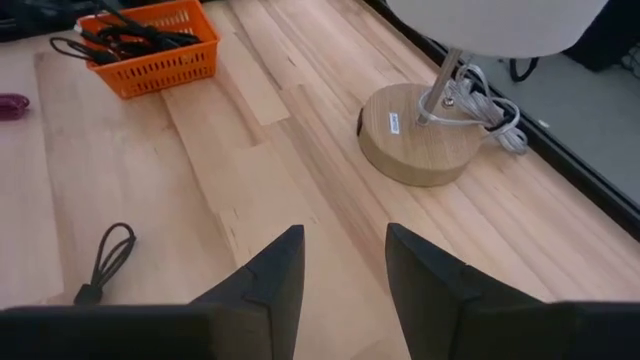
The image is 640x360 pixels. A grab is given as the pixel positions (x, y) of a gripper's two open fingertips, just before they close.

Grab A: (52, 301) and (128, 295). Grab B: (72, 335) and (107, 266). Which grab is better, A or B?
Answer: A

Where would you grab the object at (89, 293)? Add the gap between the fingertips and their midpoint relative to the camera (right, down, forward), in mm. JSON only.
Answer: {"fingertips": [[68, 296], [114, 291]], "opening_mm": 37, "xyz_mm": [-193, 96, 276]}

